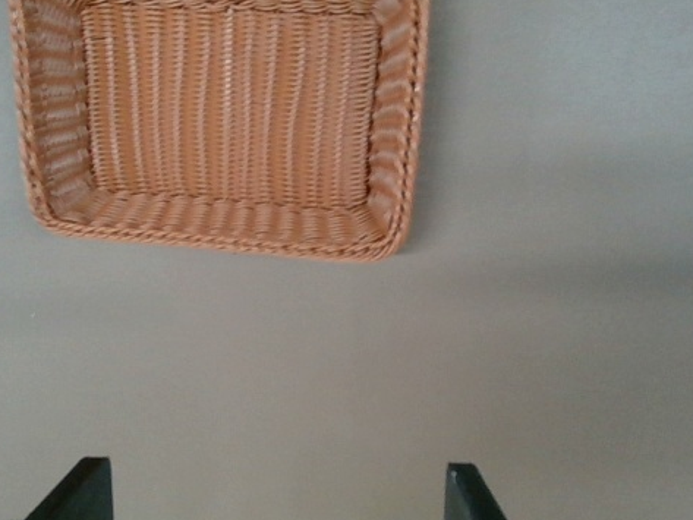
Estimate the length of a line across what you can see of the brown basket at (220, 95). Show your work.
True size ≈ 34.3 cm
Edge pixels: (17, 89), (419, 108)
Size in pixels = sqrt((419 - 17)^2 + (108 - 89)^2) = 402 px
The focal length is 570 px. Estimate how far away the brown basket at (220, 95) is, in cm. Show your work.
Depth = focal length * true size / size in pixels = 570 * 34.3 / 402 = 48.6 cm
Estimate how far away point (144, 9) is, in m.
0.511
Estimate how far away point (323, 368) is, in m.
0.597
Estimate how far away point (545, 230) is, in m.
0.536
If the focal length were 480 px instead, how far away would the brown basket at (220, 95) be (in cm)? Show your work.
Depth = focal length * true size / size in pixels = 480 * 34.3 / 402 = 41.0 cm
